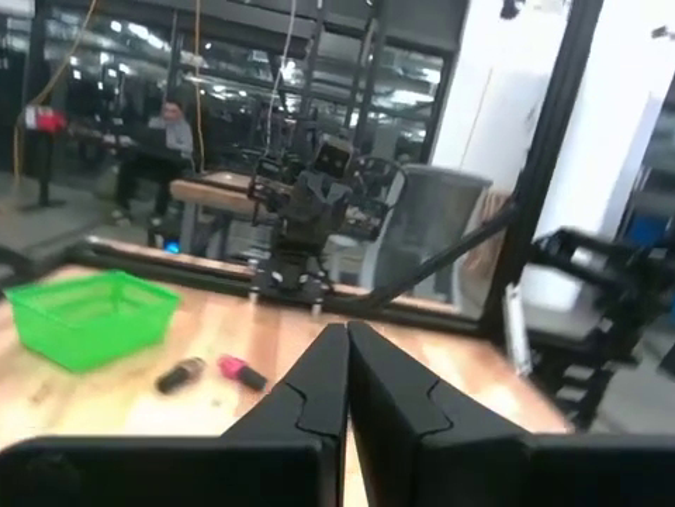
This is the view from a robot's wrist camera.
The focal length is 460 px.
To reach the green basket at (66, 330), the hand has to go left.
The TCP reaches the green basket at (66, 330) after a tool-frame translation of 24.3 cm left, 15.8 cm down and 28.8 cm forward.
